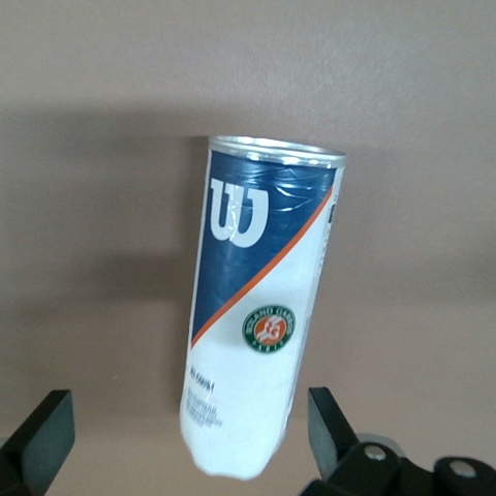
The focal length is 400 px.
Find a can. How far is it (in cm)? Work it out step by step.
Location: (260, 310)
Edges: (192, 302), (310, 315)
Size in the image = sqrt((310 - 192)^2 + (315 - 302)^2) = 119 px
Real size: about 6.8 cm
Distance from the camera = focal length * real size / size in the image = 400 * 6.8 / 119 = 22.9 cm
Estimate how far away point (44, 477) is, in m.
0.124
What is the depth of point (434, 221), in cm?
26.6
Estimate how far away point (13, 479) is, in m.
0.094
